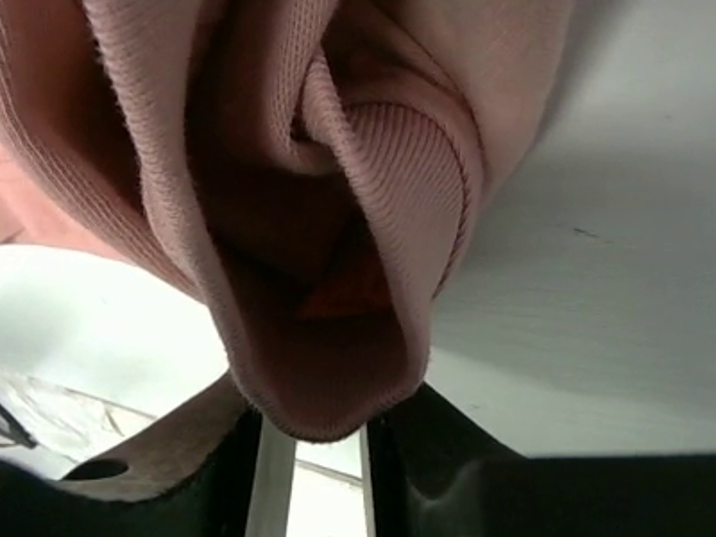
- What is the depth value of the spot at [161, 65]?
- ~6.1 centimetres
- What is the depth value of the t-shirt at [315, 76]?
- ~7.2 centimetres
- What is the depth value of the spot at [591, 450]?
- ~14.5 centimetres
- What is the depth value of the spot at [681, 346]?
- ~11.2 centimetres
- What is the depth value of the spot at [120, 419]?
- ~33.1 centimetres
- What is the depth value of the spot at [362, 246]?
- ~10.6 centimetres
